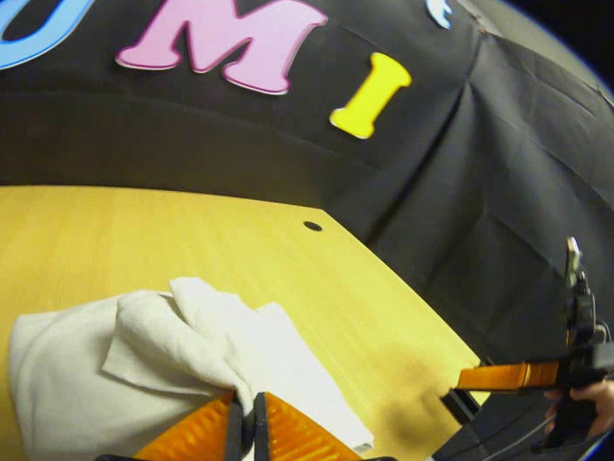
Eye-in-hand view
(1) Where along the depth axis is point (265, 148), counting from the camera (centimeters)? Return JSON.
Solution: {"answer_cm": 62.2}
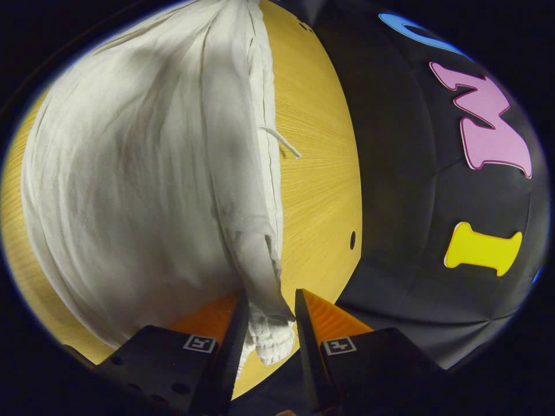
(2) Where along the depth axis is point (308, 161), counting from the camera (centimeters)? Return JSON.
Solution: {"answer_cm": 26.1}
